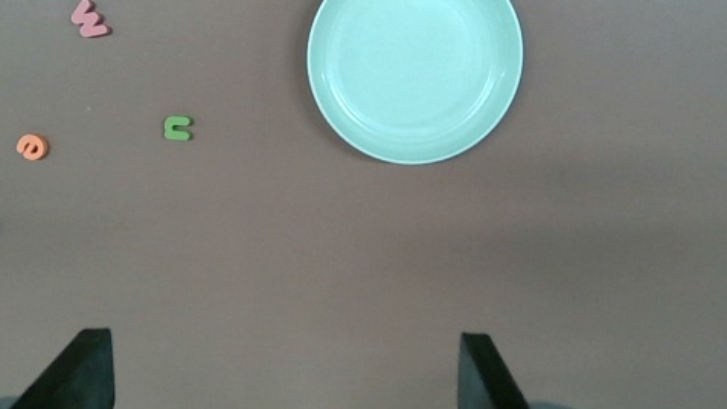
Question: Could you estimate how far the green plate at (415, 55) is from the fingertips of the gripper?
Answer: The fingertips are 0.426 m from the green plate at (415, 55).

